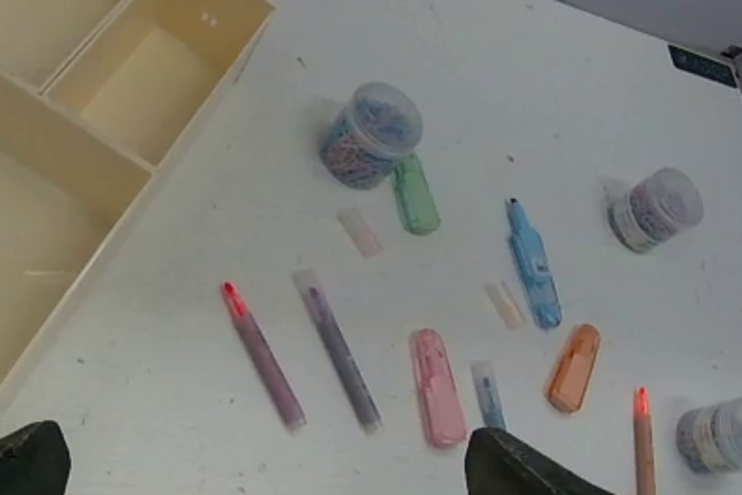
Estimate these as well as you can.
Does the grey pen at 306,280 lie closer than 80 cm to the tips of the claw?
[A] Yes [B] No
[A]
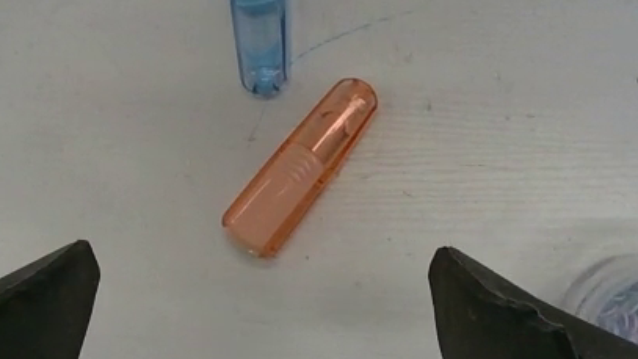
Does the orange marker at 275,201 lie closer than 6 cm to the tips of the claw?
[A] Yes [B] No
[B]
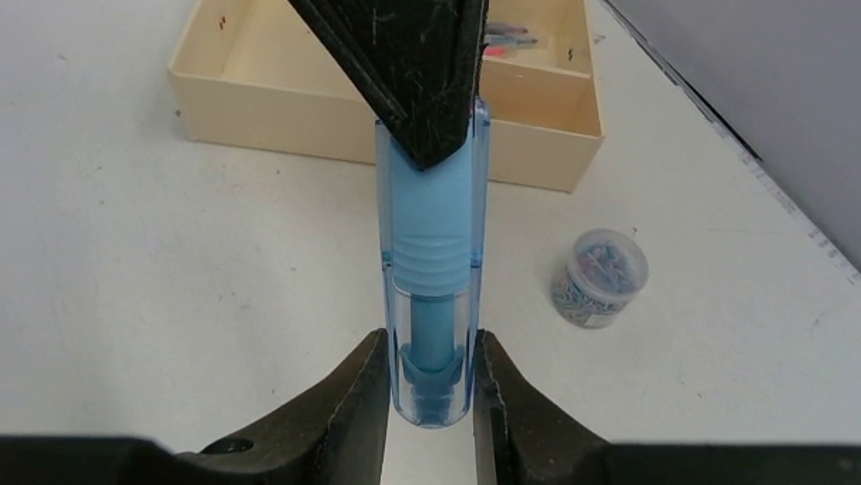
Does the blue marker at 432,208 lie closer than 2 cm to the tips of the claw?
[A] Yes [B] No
[B]
